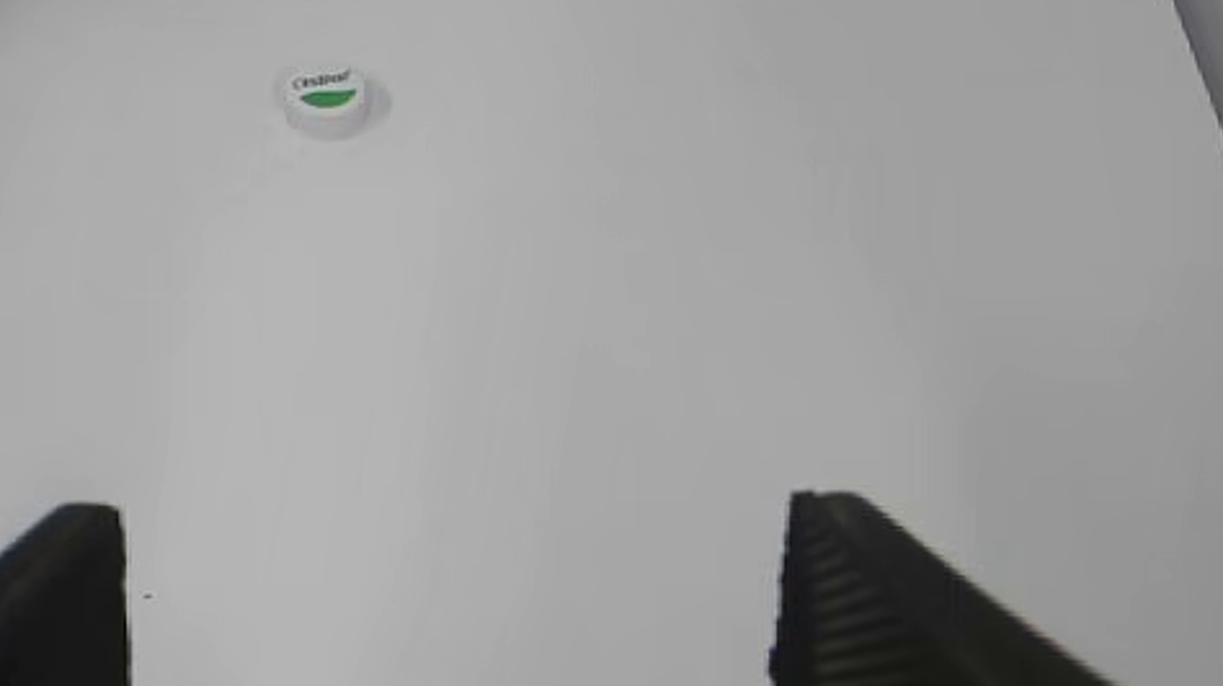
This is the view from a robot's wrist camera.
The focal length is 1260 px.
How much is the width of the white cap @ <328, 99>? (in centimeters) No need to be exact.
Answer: About 3 cm, judging by the image.
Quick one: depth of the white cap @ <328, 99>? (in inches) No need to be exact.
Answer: The camera is 18 in from the white cap @ <328, 99>.
